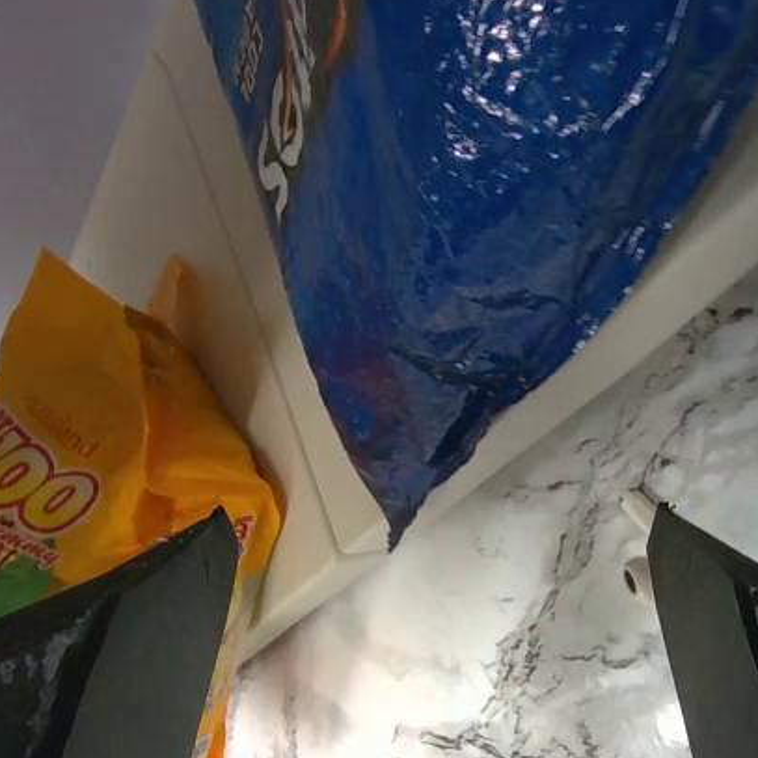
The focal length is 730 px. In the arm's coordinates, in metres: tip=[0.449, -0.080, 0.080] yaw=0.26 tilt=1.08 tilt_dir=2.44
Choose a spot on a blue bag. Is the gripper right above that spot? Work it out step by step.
Blue bag: at (475, 157)
Going straight down, the gripper lands at: (619, 502)
Offset right in the image ~ 0.032 m (measured in the arm's xy plane; from this camera angle, the point appears left of the landing spot)
Offset up in the image ~ 0.064 m
Image right, in the arm's axes = (cos(yaw), sin(yaw)) = (cos(0.26), sin(0.26)) = (0.966, 0.257)
Image up, in the arm's axes = (-sin(yaw), cos(yaw)) = (-0.257, 0.966)
Move = offset right * image right + offset up * image up = 0.032 * (0.966, 0.257) + 0.064 * (-0.257, 0.966) = (0.014, 0.070) m
New position = tip + move = (0.449, -0.080) + (0.014, 0.070) = (0.463, -0.010) m
Distance to move = sqrt(0.014**2 + 0.070**2) = 0.071 m
Lined up (within 0.02 m)? 0.071 >= 0.02, so no
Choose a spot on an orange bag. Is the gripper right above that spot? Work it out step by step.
Orange bag: at (107, 446)
Going straight down, the gripper lands at: (619, 502)
Offset right in the image ~ -0.167 m
Offset up in the image ~ 0.011 m
Image right, in the arm's axes = (cos(yaw), sin(yaw)) = (cos(0.26), sin(0.26)) = (0.966, 0.257)
Image up, in the arm's axes = (-sin(yaw), cos(yaw)) = (-0.257, 0.966)
Move = offset right * image right + offset up * image up = -0.167 * (0.966, 0.257) + 0.011 * (-0.257, 0.966) = (-0.164, -0.032) m
New position = tip + move = (0.449, -0.080) + (-0.164, -0.032) = (0.285, -0.112) m
Distance to move = sqrt((-0.164)**2 + (-0.032)**2) = 0.167 m
Lined up (within 0.02 m)? 0.167 >= 0.02, so no
